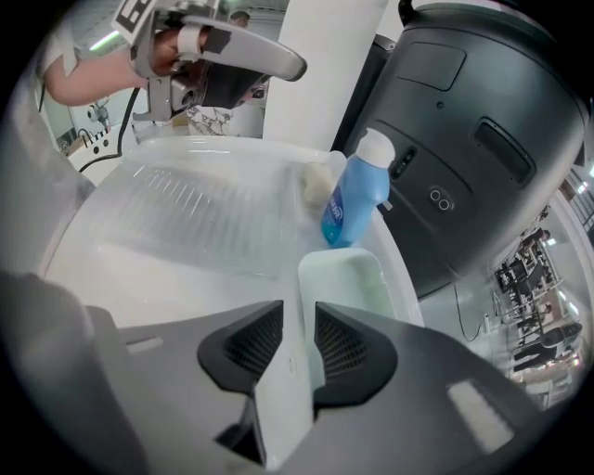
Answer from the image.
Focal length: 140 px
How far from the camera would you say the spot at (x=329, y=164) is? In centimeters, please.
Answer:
26.8 centimeters
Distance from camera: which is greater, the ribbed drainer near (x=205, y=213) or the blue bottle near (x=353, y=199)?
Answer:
The ribbed drainer
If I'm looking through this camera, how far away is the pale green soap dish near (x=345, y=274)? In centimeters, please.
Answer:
13.6 centimeters
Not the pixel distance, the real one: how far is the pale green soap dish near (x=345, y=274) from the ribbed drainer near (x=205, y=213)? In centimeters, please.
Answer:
21.2 centimeters
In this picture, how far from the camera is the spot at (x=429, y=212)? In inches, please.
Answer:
9.3 inches
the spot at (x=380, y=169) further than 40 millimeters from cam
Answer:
Yes
